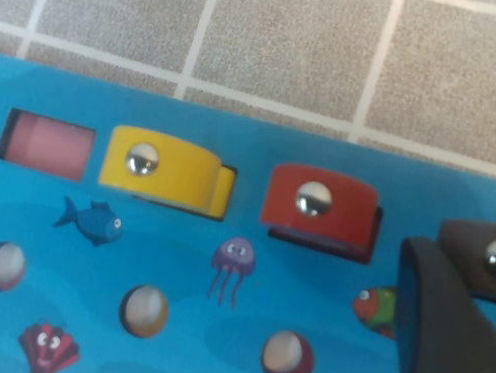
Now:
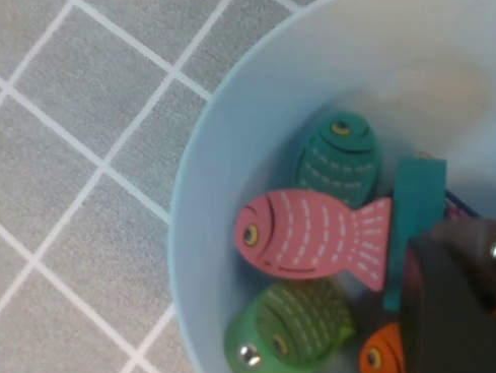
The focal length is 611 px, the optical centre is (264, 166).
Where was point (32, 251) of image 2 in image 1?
out of view
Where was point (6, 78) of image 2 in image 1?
out of view
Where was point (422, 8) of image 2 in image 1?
out of view
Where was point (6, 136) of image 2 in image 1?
out of view
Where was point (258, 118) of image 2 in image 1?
out of view
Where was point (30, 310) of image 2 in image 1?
out of view
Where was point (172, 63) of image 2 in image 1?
out of view
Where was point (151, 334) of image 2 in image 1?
out of view
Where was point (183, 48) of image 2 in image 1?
out of view
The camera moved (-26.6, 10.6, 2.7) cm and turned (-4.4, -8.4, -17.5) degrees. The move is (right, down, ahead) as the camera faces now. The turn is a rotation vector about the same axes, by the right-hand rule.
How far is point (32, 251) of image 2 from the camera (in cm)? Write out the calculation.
Same point in image 1: out of view, so can't triangulate
Depth ≈ 20.4 cm
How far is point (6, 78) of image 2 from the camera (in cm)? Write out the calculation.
Same point in image 1: out of view, so can't triangulate
Depth ≈ 21.9 cm
